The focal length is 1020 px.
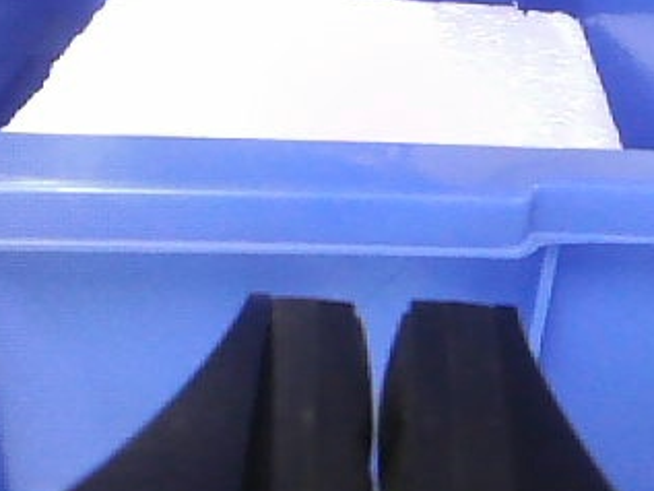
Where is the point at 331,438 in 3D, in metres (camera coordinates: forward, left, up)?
(0.094, 0.000, -0.017)

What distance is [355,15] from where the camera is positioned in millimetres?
508

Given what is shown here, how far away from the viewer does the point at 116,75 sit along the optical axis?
1.502 feet

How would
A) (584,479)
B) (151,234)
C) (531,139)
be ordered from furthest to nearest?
(531,139) → (151,234) → (584,479)

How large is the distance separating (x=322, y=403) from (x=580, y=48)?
42.8cm

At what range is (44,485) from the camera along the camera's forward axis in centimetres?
27.9

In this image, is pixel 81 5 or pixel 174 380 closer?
pixel 174 380

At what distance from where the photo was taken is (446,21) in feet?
1.660

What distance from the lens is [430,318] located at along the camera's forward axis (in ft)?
0.351

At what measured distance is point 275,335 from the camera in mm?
106

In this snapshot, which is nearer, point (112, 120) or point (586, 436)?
point (586, 436)

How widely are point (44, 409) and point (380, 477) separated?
0.191 metres

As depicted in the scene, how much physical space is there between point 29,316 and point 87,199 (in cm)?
4.9

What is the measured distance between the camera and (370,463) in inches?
3.65

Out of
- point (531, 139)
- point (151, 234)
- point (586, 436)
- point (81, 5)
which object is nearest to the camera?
point (151, 234)

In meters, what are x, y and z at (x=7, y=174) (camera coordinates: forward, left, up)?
(0.210, 0.065, 0.015)

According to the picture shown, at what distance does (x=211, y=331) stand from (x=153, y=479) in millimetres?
163

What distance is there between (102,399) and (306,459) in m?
0.183

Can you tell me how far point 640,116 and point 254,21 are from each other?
19.2 centimetres

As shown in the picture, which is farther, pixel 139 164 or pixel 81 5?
pixel 81 5

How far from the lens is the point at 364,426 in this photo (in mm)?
97

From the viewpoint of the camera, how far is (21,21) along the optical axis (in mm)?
579

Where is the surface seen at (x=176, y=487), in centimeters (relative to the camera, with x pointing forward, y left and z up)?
(8.1, 1.2, -1.9)
